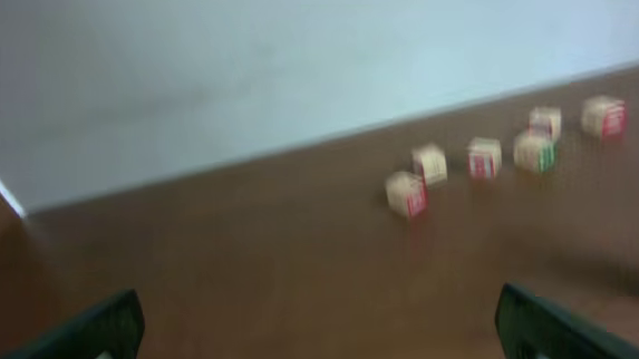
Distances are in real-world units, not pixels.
measured distance the point at x=224, y=188 to the point at x=444, y=134 - 35.1 cm
measured distance the point at x=77, y=355 to the point at x=378, y=356 - 24.1 cm
measured distance the point at x=211, y=164 to the point at x=366, y=292 - 41.9 cm
